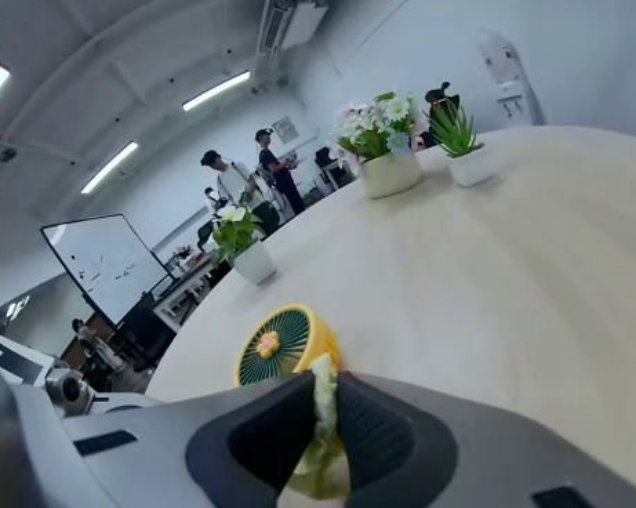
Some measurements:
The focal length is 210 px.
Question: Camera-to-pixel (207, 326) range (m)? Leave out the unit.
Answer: 0.37

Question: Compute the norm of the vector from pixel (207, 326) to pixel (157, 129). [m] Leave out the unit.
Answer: 4.95

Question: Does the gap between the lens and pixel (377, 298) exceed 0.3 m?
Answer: No

